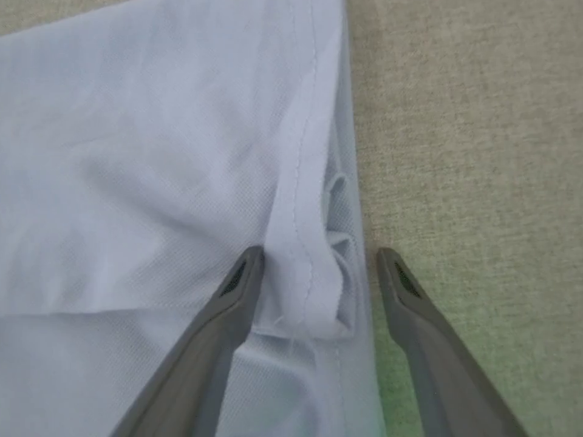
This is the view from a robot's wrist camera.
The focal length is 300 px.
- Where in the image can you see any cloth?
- (115, 181)
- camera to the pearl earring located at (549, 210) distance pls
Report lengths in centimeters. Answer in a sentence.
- This image doesn't seem to have a pearl earring in it.
